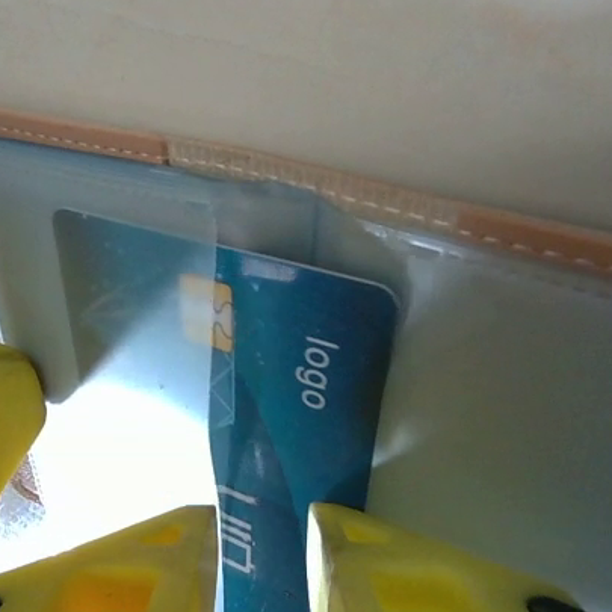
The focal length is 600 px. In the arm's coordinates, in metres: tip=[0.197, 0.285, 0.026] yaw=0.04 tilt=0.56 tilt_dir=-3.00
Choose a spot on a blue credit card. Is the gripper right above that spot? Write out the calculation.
Blue credit card: at (304, 398)
Spot straight below the gripper: (282, 510)
Offset right in the picture ≈ 0.002 m
Offset up in the picture ≈ 0.023 m
Picture right, in the arm's axes = (cos(yaw), sin(yaw)) = (cos(0.04), sin(0.04)) = (0.999, 0.040)
Picture up, in the arm's axes = (-sin(yaw), cos(yaw)) = (-0.040, 0.999)
Move = offset right · picture right + offset up · picture up = 0.002 · (0.999, 0.040) + 0.023 · (-0.040, 0.999) = (0.001, 0.023) m
Goal = tip + move = (0.197, 0.285) + (0.001, 0.023) = (0.198, 0.308) m
Length of the move = √(0.001² + 0.023²) = 0.023 m
Lined up (within 0.02 m)? 0.023 ≥ 0.02, so no
